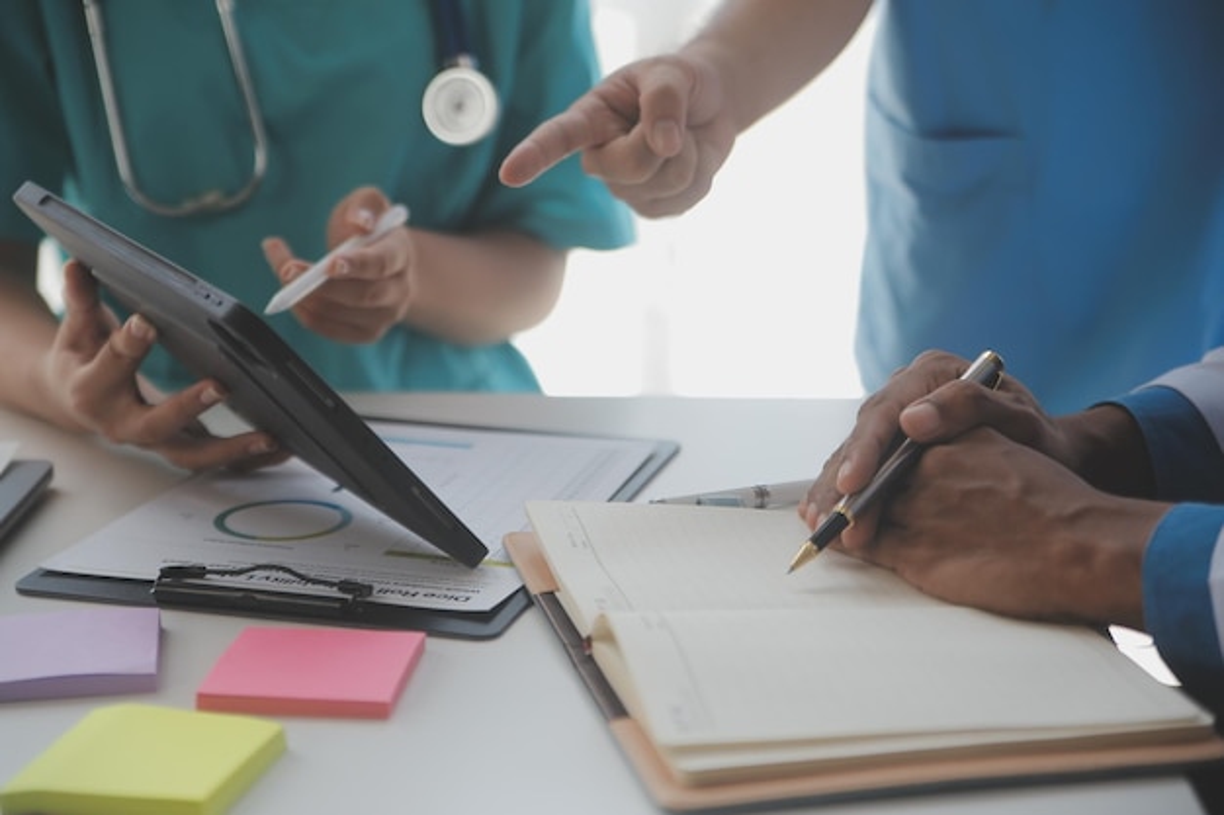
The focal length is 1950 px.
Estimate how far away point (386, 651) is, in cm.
76.1
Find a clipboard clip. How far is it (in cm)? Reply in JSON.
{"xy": [259, 597], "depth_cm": 81.6}
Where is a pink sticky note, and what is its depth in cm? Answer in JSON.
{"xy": [311, 673], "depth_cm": 74.6}
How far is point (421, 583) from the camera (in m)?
0.839
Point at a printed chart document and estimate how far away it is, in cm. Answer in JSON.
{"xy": [366, 534], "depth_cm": 90.5}
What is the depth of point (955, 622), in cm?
75.8
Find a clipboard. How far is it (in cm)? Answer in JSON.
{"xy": [315, 604], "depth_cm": 80.6}
